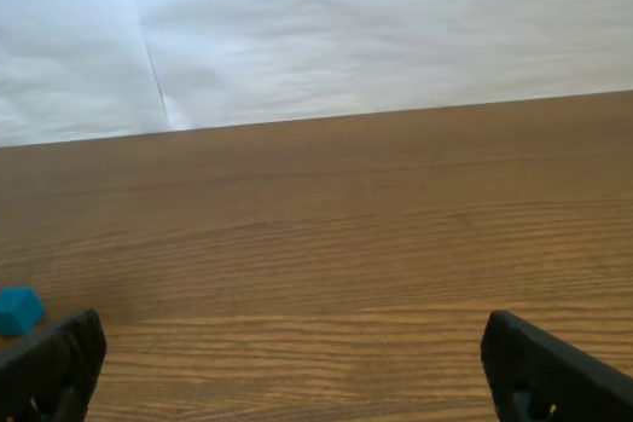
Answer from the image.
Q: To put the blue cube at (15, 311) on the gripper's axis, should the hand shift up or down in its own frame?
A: You'd move down.
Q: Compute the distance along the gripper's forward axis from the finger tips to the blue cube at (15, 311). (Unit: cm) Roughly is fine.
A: 16 cm forward.
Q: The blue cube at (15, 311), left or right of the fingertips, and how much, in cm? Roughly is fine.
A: About 22 cm left, I think.
